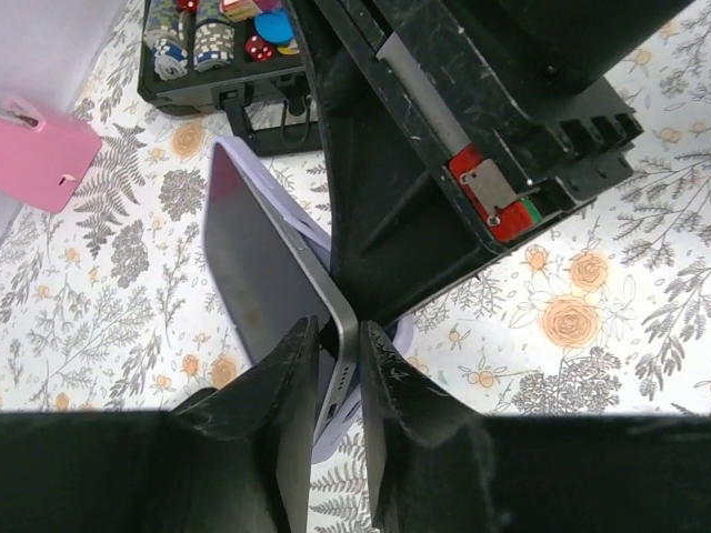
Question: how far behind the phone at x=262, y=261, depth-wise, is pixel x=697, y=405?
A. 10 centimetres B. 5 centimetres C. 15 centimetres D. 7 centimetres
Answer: C.

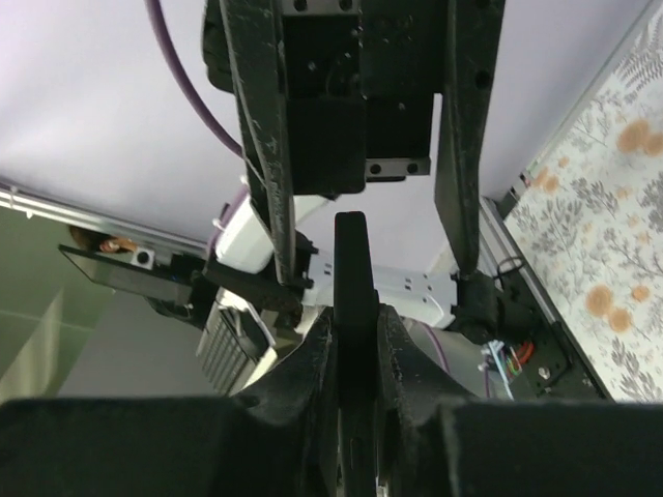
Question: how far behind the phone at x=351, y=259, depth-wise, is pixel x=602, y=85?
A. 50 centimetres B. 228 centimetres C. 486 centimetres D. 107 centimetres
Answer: A.

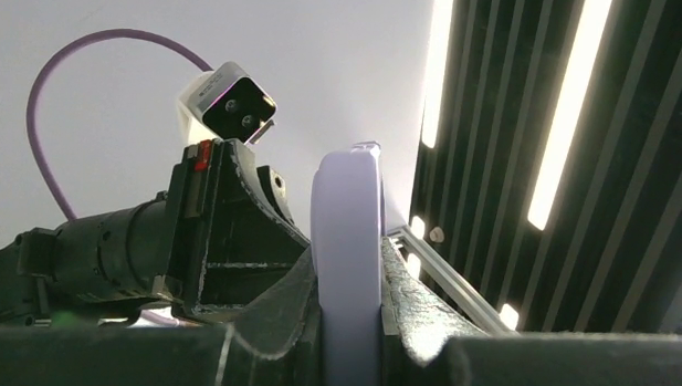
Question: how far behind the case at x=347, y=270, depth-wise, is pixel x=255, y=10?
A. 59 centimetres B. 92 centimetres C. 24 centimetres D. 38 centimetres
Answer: A.

